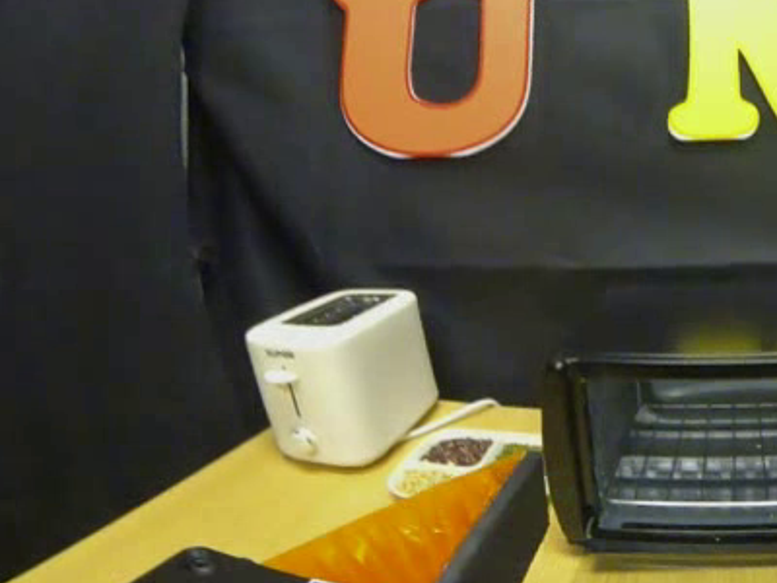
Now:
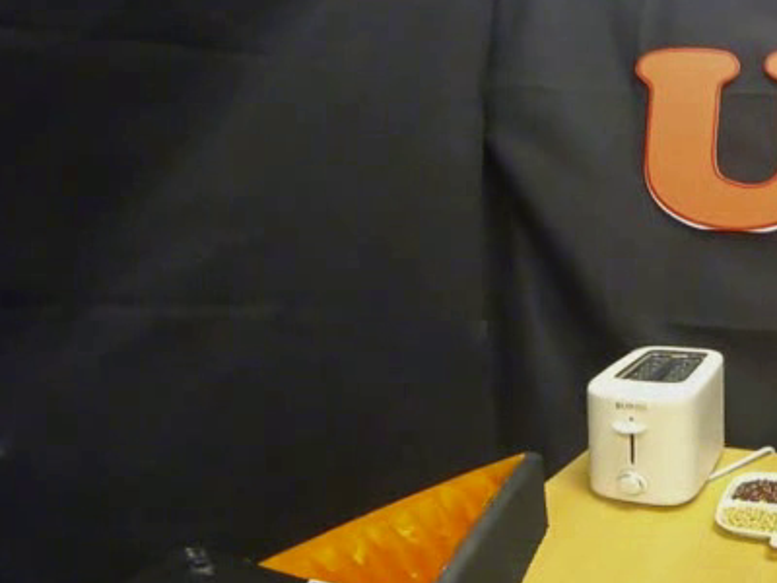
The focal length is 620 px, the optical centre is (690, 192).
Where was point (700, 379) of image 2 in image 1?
[365, 322]
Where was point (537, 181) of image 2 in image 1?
[241, 125]
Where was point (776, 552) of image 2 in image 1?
hidden
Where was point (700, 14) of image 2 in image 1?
out of view
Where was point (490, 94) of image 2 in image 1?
[199, 39]
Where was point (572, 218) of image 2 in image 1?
[275, 161]
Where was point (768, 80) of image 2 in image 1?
out of view
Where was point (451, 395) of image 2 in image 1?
[184, 360]
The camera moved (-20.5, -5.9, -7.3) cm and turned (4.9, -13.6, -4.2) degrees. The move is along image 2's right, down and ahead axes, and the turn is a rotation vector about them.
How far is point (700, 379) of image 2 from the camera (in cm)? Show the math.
Same point in image 1: (365, 322)
Lens distortion: too large to triangulate
Estimated depth ≈ 63.6 cm
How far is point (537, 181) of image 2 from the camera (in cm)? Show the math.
Same point in image 1: (241, 125)
Lens distortion: too large to triangulate
Estimated depth ≈ 90.0 cm
